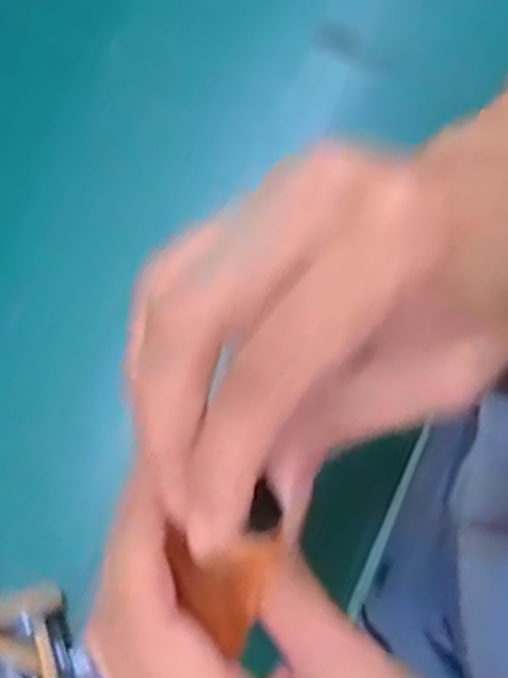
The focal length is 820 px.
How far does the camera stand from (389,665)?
0.210m

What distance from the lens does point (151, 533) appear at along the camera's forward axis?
0.191m

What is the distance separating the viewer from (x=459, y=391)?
7.85 inches

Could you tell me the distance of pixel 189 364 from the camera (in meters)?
0.171

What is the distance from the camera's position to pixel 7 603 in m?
0.329

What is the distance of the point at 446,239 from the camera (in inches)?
7.03

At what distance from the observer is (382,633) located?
43.8 cm
